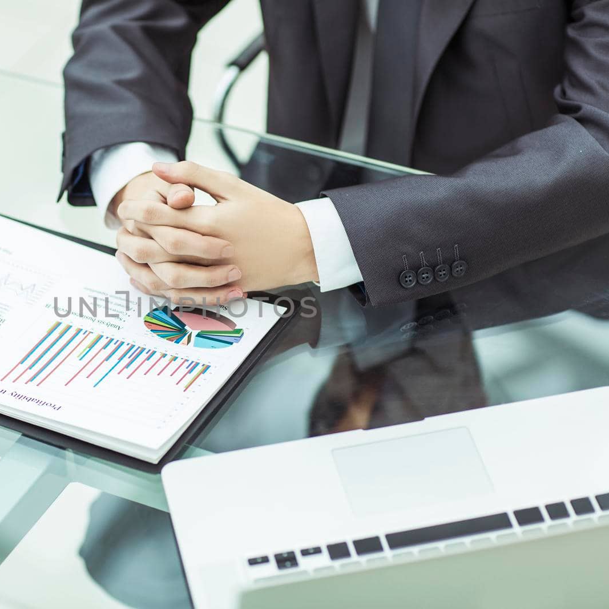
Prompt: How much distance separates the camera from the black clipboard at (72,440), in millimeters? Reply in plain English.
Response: The black clipboard at (72,440) appears at a camera distance of 1043 millimeters.

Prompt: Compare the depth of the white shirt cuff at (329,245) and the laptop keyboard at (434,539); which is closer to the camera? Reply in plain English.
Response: From the camera's viewpoint, the closer of the white shirt cuff at (329,245) and the laptop keyboard at (434,539) is the laptop keyboard.

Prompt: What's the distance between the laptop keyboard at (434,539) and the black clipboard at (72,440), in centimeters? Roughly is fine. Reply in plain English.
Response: The actual distance between the laptop keyboard at (434,539) and the black clipboard at (72,440) is close to 29 centimeters.

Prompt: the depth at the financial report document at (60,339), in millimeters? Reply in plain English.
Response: The camera sees the financial report document at (60,339) at a depth of 1102 millimeters.

